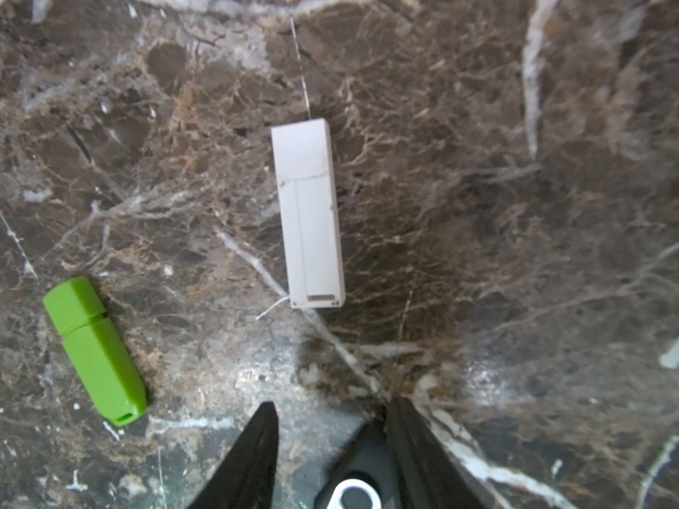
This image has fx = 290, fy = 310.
Laying a cloth over one half of the frame, left or right, which half leaves the green usb stick at (x=93, y=343) uncovered?
Answer:
right
Does moving the white usb stick at (x=302, y=152) leftward, as the camera sees it, eat into the gap between it and the green usb stick at (x=93, y=343)?
Answer:
yes
